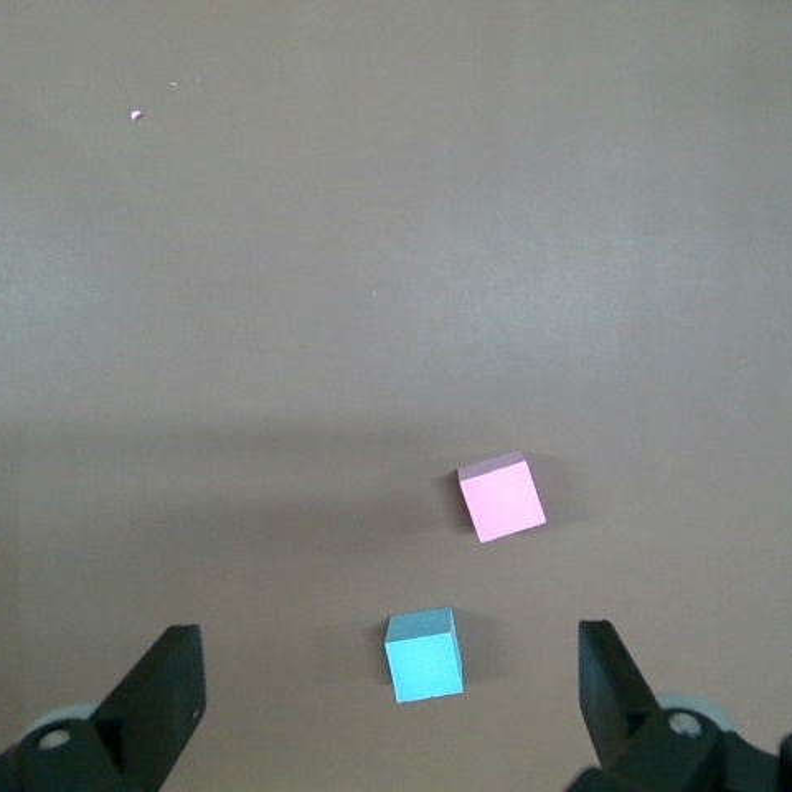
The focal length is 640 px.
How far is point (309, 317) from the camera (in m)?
0.607
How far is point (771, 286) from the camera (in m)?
0.595
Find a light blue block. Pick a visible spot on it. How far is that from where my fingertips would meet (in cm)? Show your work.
Where the fingertips would meet: at (392, 631), depth ~ 16.4 cm
Light blue block: at (426, 655), depth ~ 57.0 cm
Ahead = object depth - fingertip depth = 57.0 - 16.4 = 40.6 cm
Right of the fingertips ~ 0.3 cm
Down from the fingertips ~ 17.1 cm
Total distance = sqrt(ahead**2 + right**2 + down**2) = sqrt(40.6**2 + 0.3**2 + 17.1**2) = 44.1 cm
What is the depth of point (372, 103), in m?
0.589
